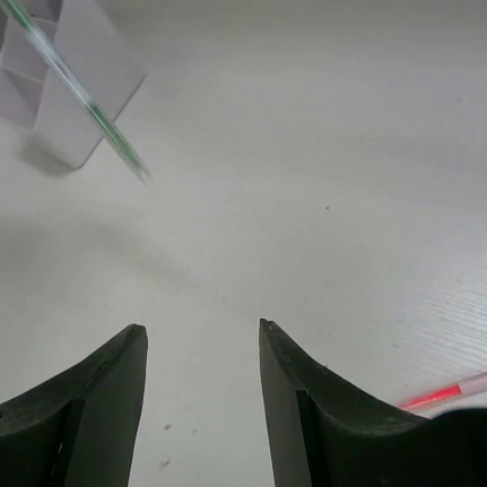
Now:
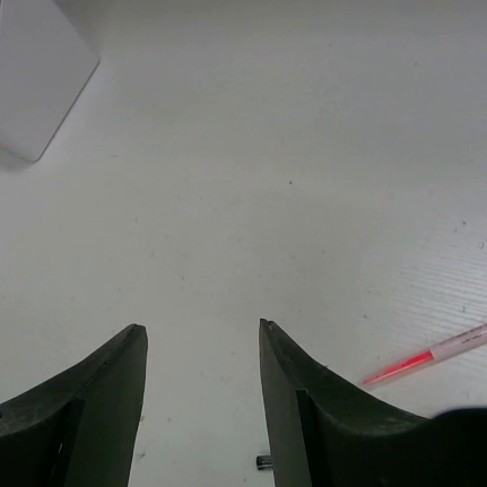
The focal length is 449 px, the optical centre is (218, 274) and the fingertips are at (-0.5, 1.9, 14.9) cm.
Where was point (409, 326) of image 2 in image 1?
[439, 359]
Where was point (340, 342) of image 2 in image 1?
[369, 369]
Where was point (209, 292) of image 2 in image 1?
[241, 309]
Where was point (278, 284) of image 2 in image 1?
[310, 306]
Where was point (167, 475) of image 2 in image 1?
[190, 484]
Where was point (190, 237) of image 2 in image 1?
[224, 254]
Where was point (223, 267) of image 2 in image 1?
[255, 285]
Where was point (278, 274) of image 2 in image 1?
[310, 296]
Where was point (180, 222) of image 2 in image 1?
[215, 237]
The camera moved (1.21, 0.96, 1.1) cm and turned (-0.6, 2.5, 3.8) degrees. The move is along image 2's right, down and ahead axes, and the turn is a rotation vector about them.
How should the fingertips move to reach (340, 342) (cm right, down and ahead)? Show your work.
Match in image 1: (369, 369)
Lens distortion: small, but the point shifts too little to triangulate reliably
Depth ≈ 30.2 cm
Right of the camera = (x - centre x) × depth / focal length = (340 - 218) × 30.2 / 449 = 8.2 cm
Down from the camera = (y - centre y) × depth / focal length = (342 - 274) × 30.2 / 449 = 4.6 cm
Offset = (right, down, depth) - fingertips = (8.2, 4.6, 30.2) - (-0.5, 1.9, 14.9) = (8.7, 2.7, 15.3) cm
Between the fingers? no
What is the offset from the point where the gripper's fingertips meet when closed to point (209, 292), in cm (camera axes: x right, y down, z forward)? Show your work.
Match in image 1: (241, 309)
Lens distortion: small
Corrected for the turn = (241, 309) rotated by (0.6, -2.5, -3.8) degrees = (224, 303)
Shift in x = 224 - 209 = 15 px
Pixels from centre = 224 - 218 = 6 px
Depth = (focal length × move right - pixels from centre × move ahead) / shift = (449 × 1.21 - 6 × 1.1) / 15 = (543.29 - 6.6) / 15 = 536.69 / 15 = 35.8 cm
Right of the camera = (x - centre x) × depth / focal length = (209 - 218) × 35.8 / 449 = -0.7 cm
Down from the camera = (y - centre y) × depth / focal length = (292 - 274) × 35.8 / 449 = 1.4 cm
Offset = (right, down, depth) - fingertips = (-0.7, 1.4, 35.8) - (-0.5, 1.9, 14.9) = (-0.2, -0.5, 20.9) cm
Between the fingers? no
